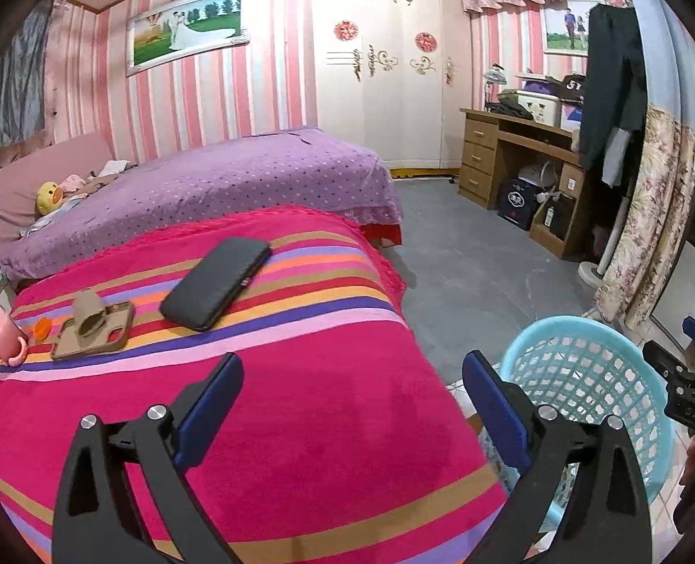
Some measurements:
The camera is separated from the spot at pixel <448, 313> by 39.6 inches.
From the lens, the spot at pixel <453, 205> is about 75.9 inches away.
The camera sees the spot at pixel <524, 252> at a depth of 53.5 inches.
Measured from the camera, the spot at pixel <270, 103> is 90.7 inches away.
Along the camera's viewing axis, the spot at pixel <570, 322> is 9.7 inches out.
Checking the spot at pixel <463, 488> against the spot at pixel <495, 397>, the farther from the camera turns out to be the spot at pixel <463, 488>.
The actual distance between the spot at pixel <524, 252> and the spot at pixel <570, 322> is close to 53.4 inches.
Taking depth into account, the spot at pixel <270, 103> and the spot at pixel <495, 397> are 117.9 inches apart.
